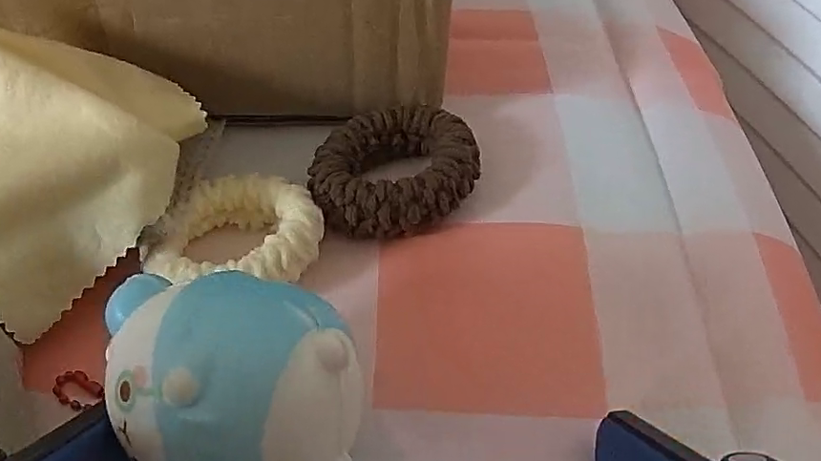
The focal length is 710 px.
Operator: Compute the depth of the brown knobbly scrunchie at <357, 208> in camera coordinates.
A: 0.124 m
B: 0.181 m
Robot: B
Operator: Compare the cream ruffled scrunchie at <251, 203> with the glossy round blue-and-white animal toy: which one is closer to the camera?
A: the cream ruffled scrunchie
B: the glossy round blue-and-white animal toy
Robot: B
